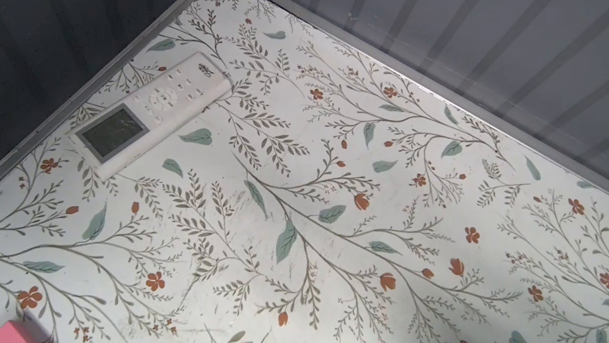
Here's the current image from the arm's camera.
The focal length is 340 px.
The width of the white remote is 2.1 inches.
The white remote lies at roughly 12.6 inches from the camera.
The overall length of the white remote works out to 6.0 inches.
